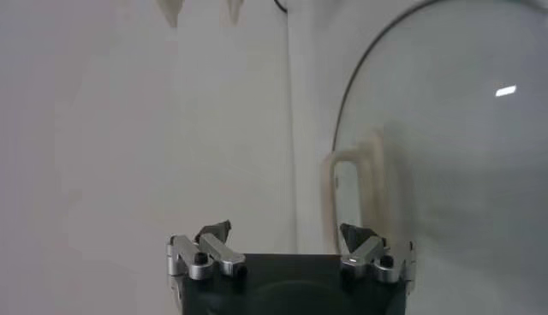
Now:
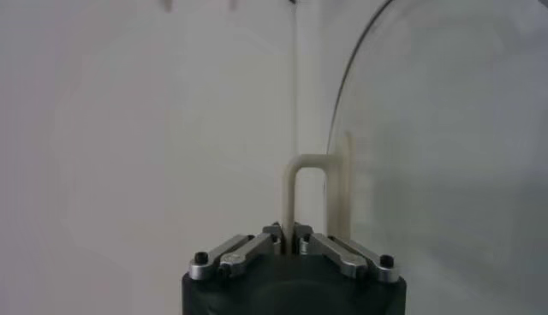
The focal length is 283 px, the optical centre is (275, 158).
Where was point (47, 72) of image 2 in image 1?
[39, 82]
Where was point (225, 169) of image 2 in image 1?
[220, 173]
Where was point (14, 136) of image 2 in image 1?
[5, 147]
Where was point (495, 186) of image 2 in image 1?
[477, 175]
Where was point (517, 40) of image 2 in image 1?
[489, 46]
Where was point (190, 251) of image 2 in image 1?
[188, 255]
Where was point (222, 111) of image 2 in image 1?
[215, 116]
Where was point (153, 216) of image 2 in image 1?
[150, 223]
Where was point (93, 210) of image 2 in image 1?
[89, 219]
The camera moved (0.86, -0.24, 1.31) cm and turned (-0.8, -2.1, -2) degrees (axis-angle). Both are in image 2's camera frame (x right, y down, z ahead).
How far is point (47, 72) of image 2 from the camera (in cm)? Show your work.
Same point in image 1: (39, 82)
Lens distortion: small
With the camera's turn undone = (39, 82) rotated by (0.8, 2.1, 2) degrees = (58, 72)
Shift in x = 58 - 47 = 11 px
Pixels from centre = 58 - 275 = -217 px
Depth = (focal length × move right - pixels from centre × move ahead) / shift = (283 × 0.86 - (-217) × 1.31) / 11 = (243.38 - (-284.27)) / 11 = 527.65 / 11 = 48.0 cm
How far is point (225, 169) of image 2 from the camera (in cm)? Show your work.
Same point in image 1: (220, 173)
Lens distortion: small
With the camera's turn undone = (220, 173) rotated by (0.8, 2.1, 2) degrees = (230, 167)
Shift in x = 230 - 225 = 5 px, too small to triangulate
Depth by eye ≈ 52.9 cm
